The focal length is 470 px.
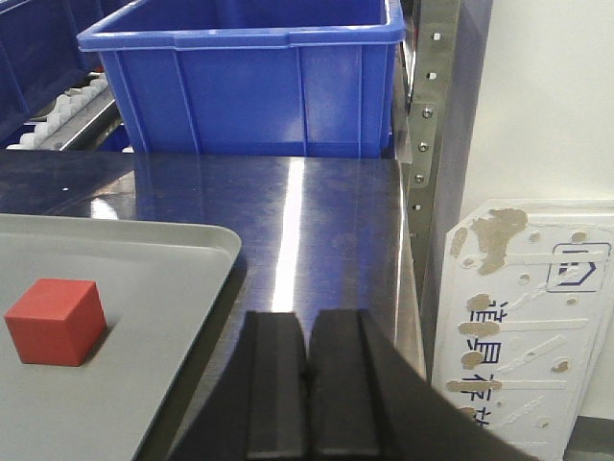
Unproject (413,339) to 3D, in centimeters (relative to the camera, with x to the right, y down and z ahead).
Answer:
(6.4, 7.6, 28.9)

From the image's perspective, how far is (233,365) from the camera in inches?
3.67

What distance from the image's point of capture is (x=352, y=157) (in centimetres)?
56.0

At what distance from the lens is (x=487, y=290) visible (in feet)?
2.79

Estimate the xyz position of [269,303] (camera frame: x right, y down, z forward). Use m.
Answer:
(-0.025, 0.060, 0.319)

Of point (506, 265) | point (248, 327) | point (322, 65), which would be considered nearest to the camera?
point (248, 327)

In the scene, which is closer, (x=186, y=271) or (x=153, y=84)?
(x=186, y=271)

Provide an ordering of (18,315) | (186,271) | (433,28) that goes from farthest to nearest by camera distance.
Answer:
(433,28), (186,271), (18,315)

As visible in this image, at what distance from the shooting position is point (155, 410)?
24.1 cm

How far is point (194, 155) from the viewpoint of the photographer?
1.724 ft

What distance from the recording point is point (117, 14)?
0.57m

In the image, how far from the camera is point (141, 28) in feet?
2.03

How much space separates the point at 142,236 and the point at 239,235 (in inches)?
2.92

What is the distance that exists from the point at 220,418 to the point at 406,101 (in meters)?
0.64

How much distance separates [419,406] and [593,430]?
1228mm

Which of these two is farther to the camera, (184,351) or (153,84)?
(153,84)

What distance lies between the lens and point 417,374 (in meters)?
0.09

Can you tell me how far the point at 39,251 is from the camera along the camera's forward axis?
36.3 centimetres

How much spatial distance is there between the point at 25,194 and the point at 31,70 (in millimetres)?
370

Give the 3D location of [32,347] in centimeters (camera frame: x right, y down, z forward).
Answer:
(-15.0, 7.3, 26.4)

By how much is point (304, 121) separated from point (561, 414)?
33.88 inches

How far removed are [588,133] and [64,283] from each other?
73.3 centimetres

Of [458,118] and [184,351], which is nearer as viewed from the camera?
[184,351]
